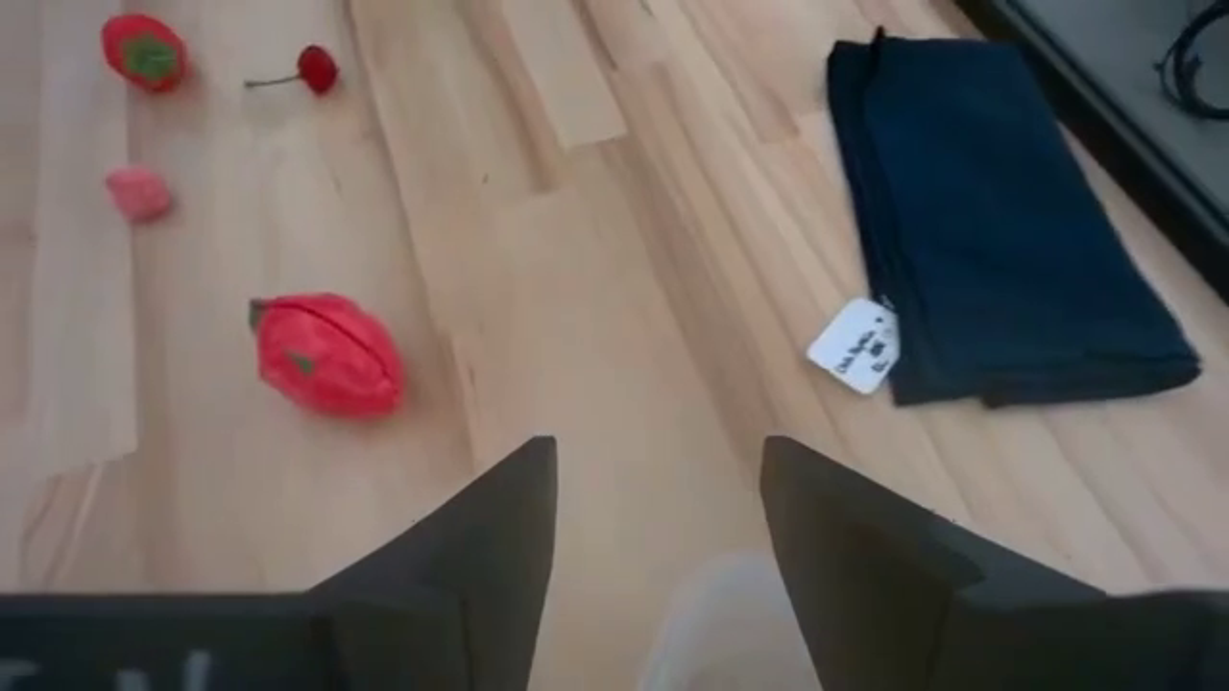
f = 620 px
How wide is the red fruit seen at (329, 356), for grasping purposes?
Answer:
5.5 cm
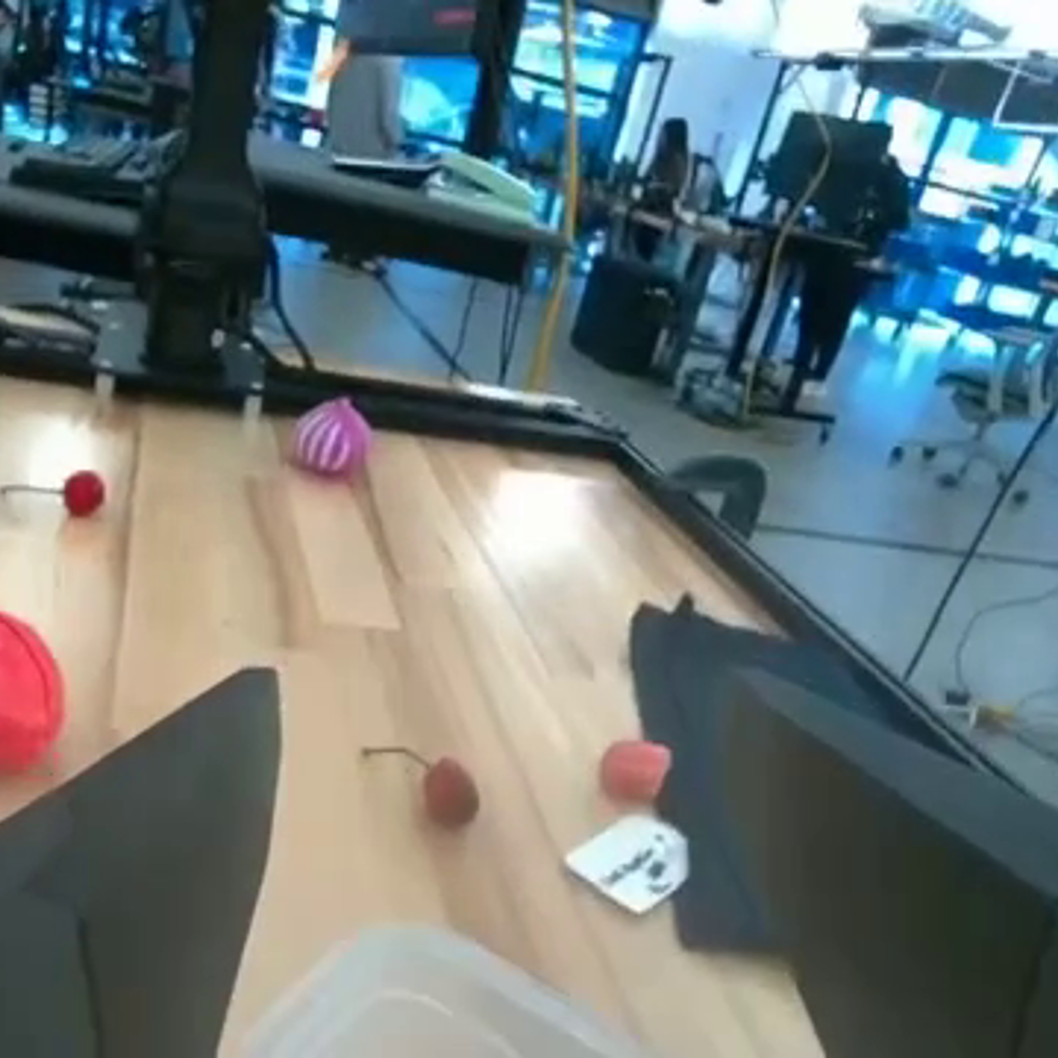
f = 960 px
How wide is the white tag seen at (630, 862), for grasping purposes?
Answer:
3.4 cm
